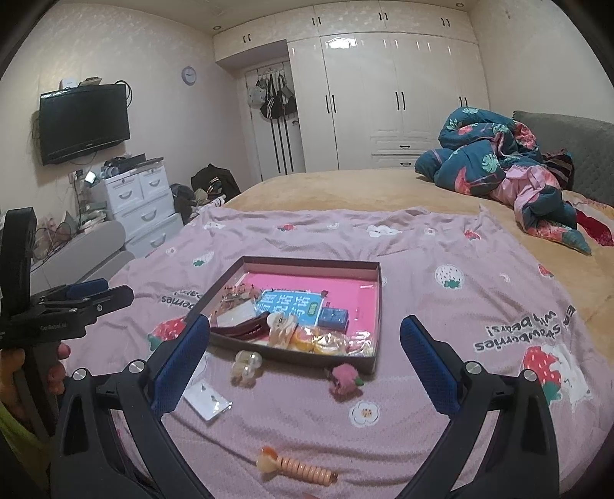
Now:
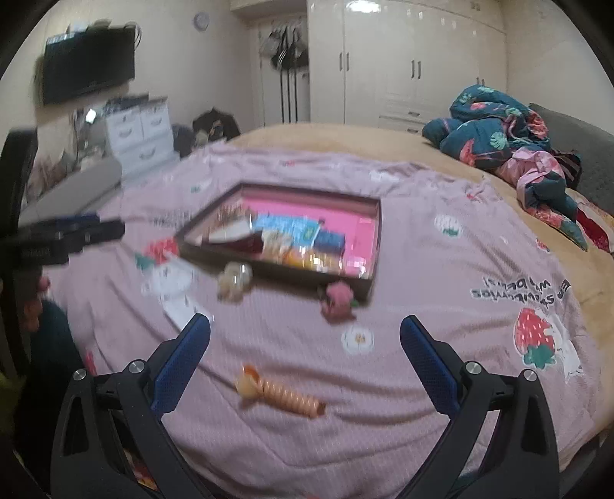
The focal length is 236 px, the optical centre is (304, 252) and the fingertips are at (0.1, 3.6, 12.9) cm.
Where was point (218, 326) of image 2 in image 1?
[235, 410]
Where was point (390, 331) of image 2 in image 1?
[394, 403]
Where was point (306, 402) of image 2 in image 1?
[320, 473]
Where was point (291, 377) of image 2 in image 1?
[306, 453]
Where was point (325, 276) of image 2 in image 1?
[330, 358]
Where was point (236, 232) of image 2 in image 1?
[243, 315]
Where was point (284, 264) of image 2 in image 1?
[291, 348]
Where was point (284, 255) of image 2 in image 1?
[290, 338]
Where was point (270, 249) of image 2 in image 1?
[277, 334]
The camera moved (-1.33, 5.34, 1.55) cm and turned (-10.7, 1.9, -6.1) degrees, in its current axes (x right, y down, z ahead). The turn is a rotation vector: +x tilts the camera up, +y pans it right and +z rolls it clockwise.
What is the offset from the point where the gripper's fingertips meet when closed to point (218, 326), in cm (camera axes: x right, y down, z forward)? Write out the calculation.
Match in image 1: (235, 410)
Lens distortion: too large to triangulate
Depth by eye ≈ 24.3 cm
Right of the camera ≈ -9.6 cm
Down from the camera ≈ 8.3 cm
From the fingertips = (right, down, depth) - fingertips = (-9.6, 8.3, 24.3) - (0.1, 3.6, 12.9) = (-9.7, 4.7, 11.4) cm
Between the fingers? no
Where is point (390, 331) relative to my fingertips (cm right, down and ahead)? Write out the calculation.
Match in image 1: (394, 403)
Lens distortion: too large to triangulate
Depth by eye ≈ 23.5 cm
Right of the camera ≈ 9.3 cm
Down from the camera ≈ 8.7 cm
From the fingertips = (right, down, depth) - fingertips = (9.3, 8.7, 23.5) - (0.1, 3.6, 12.9) = (9.2, 5.1, 10.6) cm
Between the fingers? no
